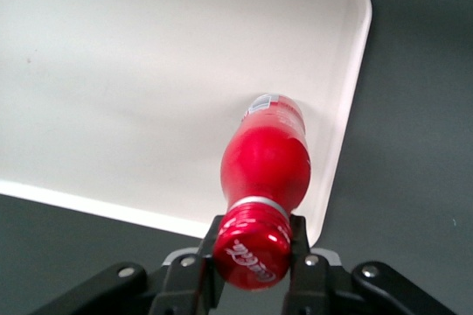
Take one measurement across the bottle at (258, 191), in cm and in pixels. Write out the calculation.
True span ≈ 4.2 cm
Endpoints: (222, 188), (303, 195)
Apparent span = √((303 - 222)² + (195 - 188)²) = 81 px
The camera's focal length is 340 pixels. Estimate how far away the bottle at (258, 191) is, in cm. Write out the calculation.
Distance from the camera = focal length · true span / apparent span = 340 · 4.2 / 81 = 17.6 cm
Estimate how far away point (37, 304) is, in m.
0.371
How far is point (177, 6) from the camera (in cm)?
31.0
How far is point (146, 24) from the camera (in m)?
0.314
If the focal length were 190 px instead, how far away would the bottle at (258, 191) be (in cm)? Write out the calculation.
Distance from the camera = focal length · true span / apparent span = 190 · 4.2 / 81 = 9.9 cm
